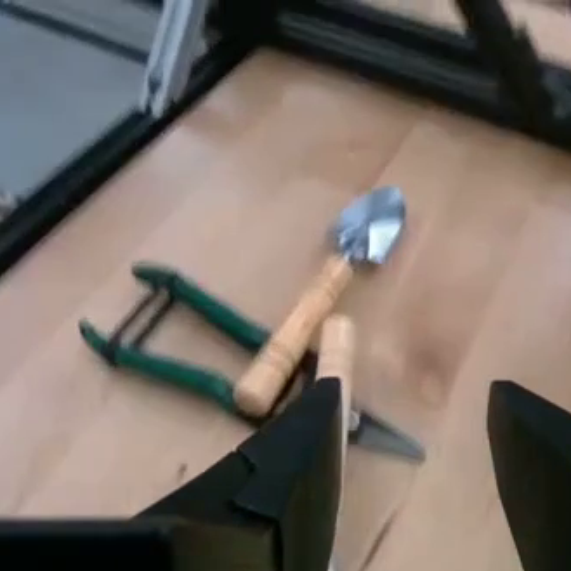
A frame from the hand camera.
Suppose a toss meant for the green-handled pruning shears seen at <223, 316> hit the trowel seen at <344, 261> instead. Did it go wide to the right or left of the target, as seen by the camera?
A) right
B) left

A

Turning the picture a quarter turn clockwise, is the green-handled pruning shears seen at <223, 316> then above or below the trowel seen at <344, 261>?
A) above
B) below

A

